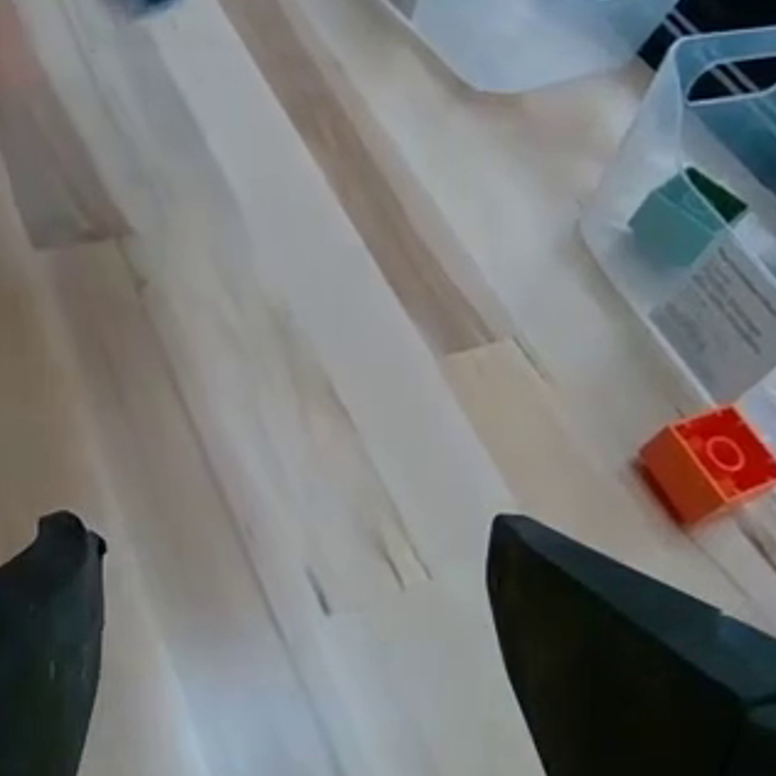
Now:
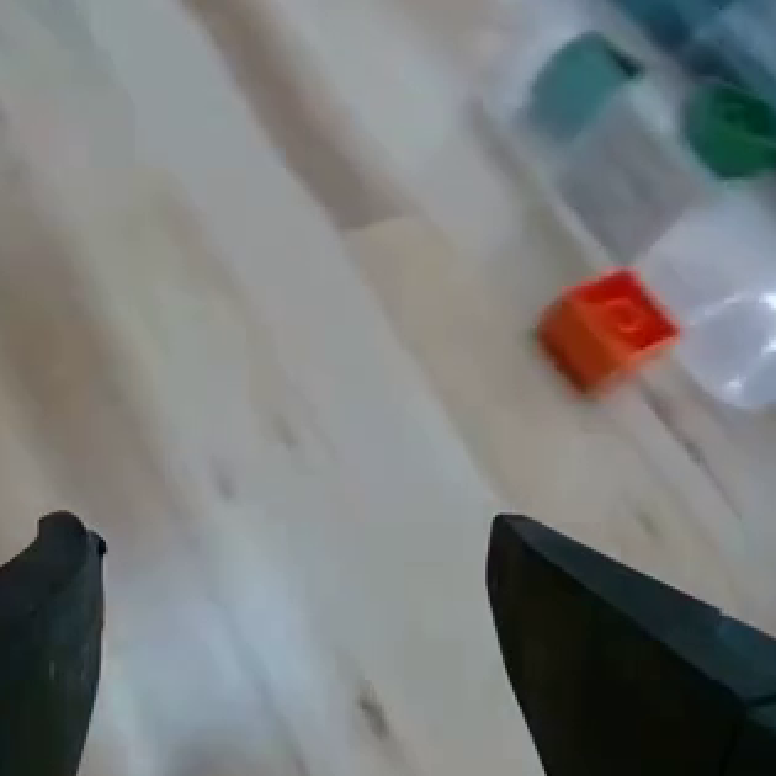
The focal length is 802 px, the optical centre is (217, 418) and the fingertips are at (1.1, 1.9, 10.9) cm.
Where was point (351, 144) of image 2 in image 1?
[451, 270]
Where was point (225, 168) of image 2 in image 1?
[331, 288]
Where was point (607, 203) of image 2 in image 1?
[708, 339]
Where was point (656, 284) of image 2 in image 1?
[760, 423]
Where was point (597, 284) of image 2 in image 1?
[698, 421]
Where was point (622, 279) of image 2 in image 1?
[724, 417]
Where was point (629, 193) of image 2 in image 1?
[731, 330]
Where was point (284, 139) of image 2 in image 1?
[387, 262]
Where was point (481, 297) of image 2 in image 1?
[578, 427]
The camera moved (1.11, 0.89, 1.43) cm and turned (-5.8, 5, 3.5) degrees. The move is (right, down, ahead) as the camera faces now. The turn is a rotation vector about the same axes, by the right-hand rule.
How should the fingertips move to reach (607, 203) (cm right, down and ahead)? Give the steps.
In image 1: (708, 339)
Lens distortion: small
Corrected for the turn = (708, 339) rotated by (5.8, -5, -3.5) degrees = (616, 235)
Parallax in y = 235 - 203 = 32 px
Pixels from centre = 235 - 418 = -183 px
Depth = (focal length × move down - pixels from centre × move ahead) / parallax = (802 × 0.89 - (-183) × 1.43) / 32 = (713.78 - (-261.69)) / 32 = 975.47 / 32 = 30.5 cm
Right of the camera = (x - centre x) × depth / focal length = (607 - 217) × 30.5 / 802 = 14.8 cm
Down from the camera = (y - centre y) × depth / focal length = (203 - 418) × 30.5 / 802 = -8.2 cm
From the fingertips = (right, down, depth) - fingertips = (14.8, -8.2, 30.5) - (1.1, 1.9, 10.9) = (13.7, -10.1, 19.6) cm
Between the fingers? no
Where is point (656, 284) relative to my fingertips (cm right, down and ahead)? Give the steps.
In image 1: (760, 423)
Lens distortion: small
Corrected for the turn = (760, 423) rotated by (5.8, -5, -3.5) degrees = (663, 314)
Parallax in y = 314 - 284 = 30 px
Pixels from centre = 314 - 418 = -104 px
Depth = (focal length × move down - pixels from centre × move ahead) / parallax = (802 × 0.89 - (-104) × 1.43) / 30 = (713.78 - (-148.72)) / 30 = 862.5 / 30 = 28.8 cm
Right of the camera ≈ 15.9 cm
Down from the camera ≈ -4.9 cm
From the fingertips = (right, down, depth) - fingertips = (15.9, -4.9, 28.8) - (1.1, 1.9, 10.9) = (14.8, -6.8, 17.9) cm
Between the fingers? no
